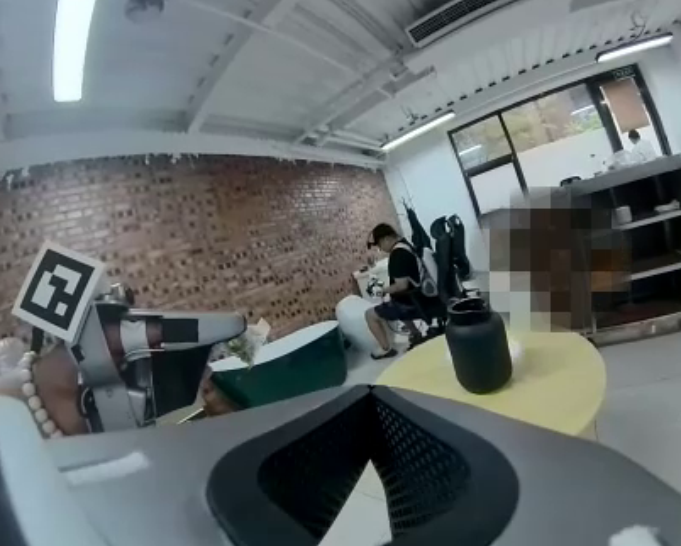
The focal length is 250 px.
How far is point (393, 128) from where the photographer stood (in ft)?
13.415

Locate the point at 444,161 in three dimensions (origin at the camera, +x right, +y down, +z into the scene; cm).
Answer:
(185.1, -203.6, 416.5)

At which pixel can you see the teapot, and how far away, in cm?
[478, 346], 46.9 cm

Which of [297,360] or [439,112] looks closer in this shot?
[297,360]

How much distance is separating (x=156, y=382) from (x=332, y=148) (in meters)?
4.117

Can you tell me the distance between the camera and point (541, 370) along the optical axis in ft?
1.496

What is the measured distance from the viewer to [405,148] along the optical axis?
451.7 cm

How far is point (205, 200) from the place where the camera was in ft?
7.458

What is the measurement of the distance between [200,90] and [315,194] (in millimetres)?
1831

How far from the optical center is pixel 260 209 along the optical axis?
8.843ft

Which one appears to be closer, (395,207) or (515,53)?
(515,53)

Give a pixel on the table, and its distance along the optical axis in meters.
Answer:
(554, 375), 0.418 meters

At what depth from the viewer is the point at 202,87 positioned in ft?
6.187

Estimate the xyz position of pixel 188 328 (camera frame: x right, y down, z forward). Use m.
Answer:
(-0.131, 0.047, 0.206)

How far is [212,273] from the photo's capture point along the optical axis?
7.259 feet

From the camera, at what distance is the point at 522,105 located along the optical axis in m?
3.147

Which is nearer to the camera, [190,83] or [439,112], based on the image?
[190,83]

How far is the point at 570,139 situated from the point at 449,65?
2.670m

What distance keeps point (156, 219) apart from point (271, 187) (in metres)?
1.317
